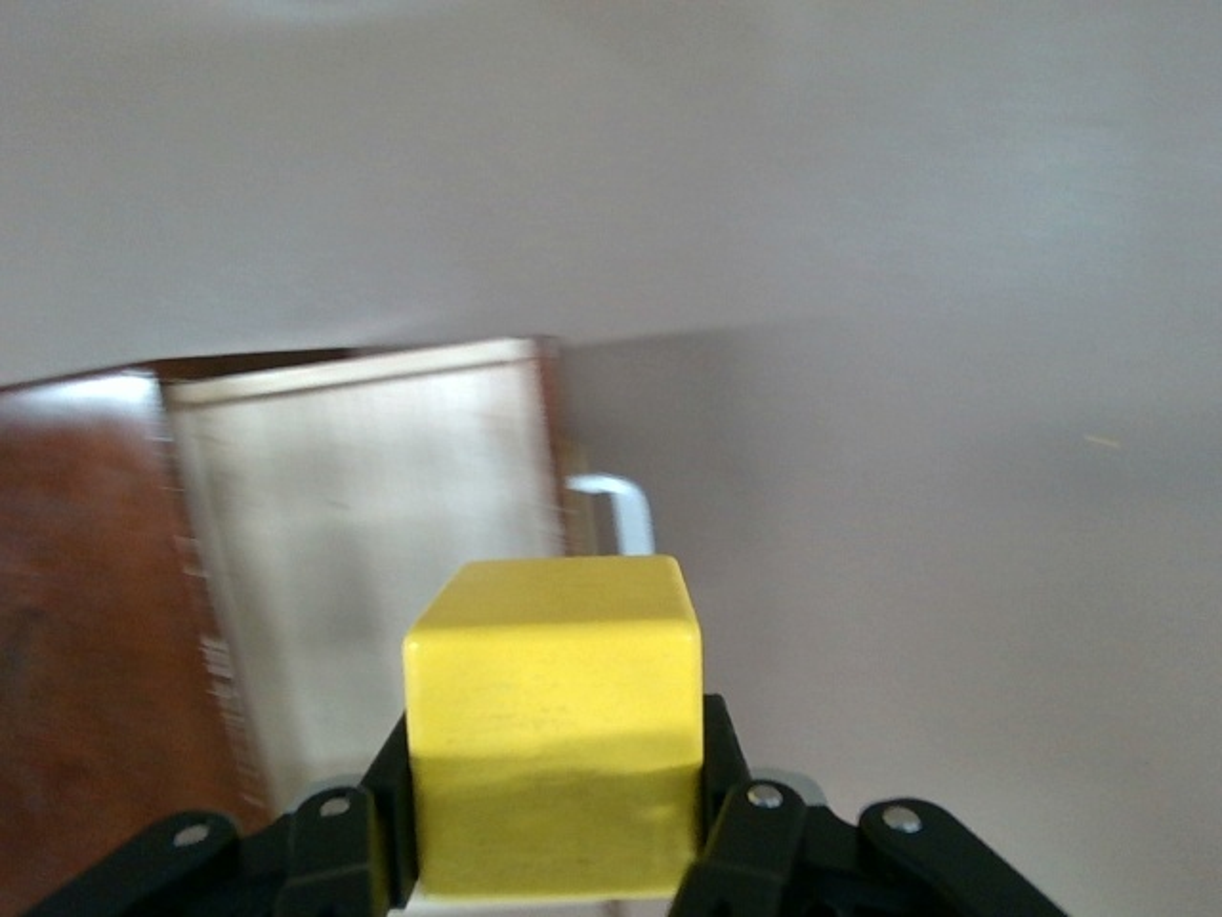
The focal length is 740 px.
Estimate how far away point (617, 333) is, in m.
0.524
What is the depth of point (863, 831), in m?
0.106
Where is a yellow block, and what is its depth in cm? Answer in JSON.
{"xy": [554, 669], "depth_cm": 12.9}
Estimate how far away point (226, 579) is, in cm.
36.1
